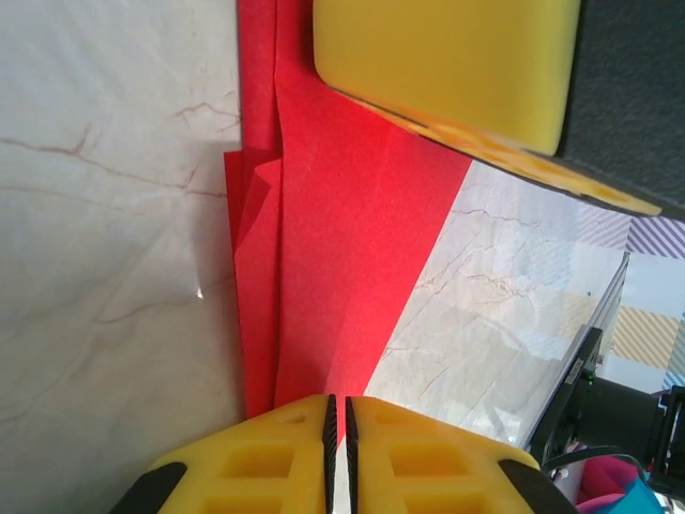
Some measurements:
Input: Can you tell how far point <318, 473> is from the camera?
A. 12.5 cm
B. 6.2 cm
C. 1.5 cm
D. 3.0 cm
Output: B. 6.2 cm
Input: How much distance lies between the paper at pixel <343, 246> and point <590, 261>, point to point?
A. 33.6 cm
B. 7.0 cm
C. 15.3 cm
D. 3.2 cm
Output: A. 33.6 cm
Input: camera to the paper at pixel <343, 246> distance pls
A. 4.7 cm
B. 16.8 cm
C. 8.9 cm
Output: C. 8.9 cm
